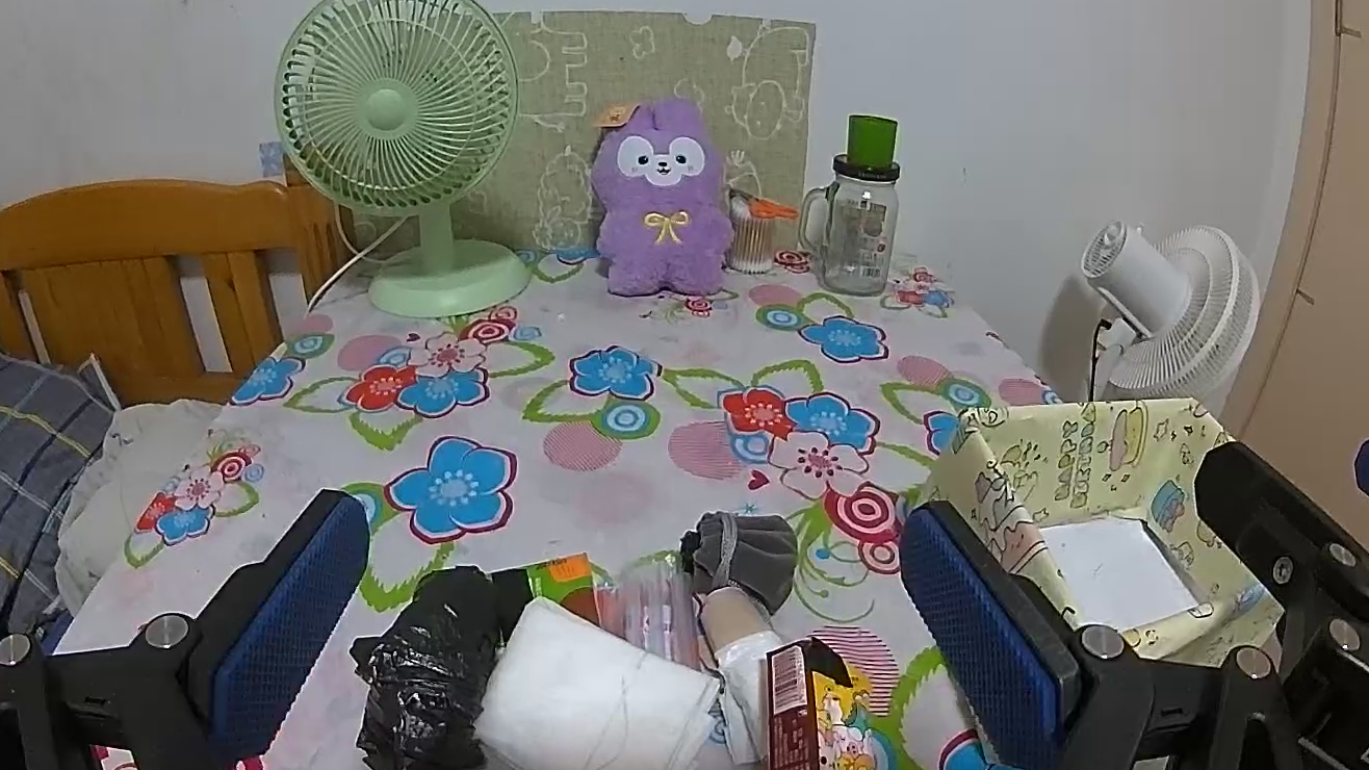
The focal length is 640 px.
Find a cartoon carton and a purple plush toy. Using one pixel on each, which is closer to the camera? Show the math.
Cartoon carton: at (818, 730), depth ≈ 19.0 cm
Purple plush toy: at (660, 199), depth ≈ 63.0 cm
Compare the depths: 19.0 < 63.0
Answer: cartoon carton
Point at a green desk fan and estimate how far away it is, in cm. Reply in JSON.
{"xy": [402, 136], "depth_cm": 48.3}
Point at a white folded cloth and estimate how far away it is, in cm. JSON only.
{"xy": [593, 716], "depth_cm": 20.4}
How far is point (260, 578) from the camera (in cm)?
7.9
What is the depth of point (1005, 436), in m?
0.287
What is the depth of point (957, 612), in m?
0.083
